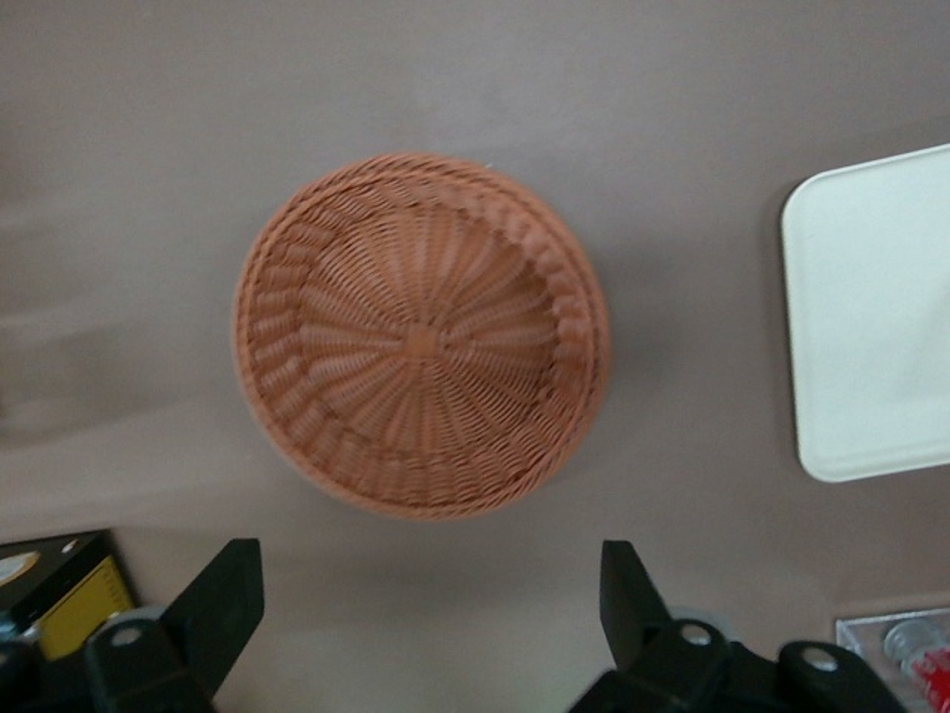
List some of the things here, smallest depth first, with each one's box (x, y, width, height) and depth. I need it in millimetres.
- white rectangular tray: [782, 144, 168, 337]; 451 mm
- brown wicker basket: [235, 153, 374, 367]; 485 mm
- black and yellow box: [0, 530, 135, 131]; 510 mm

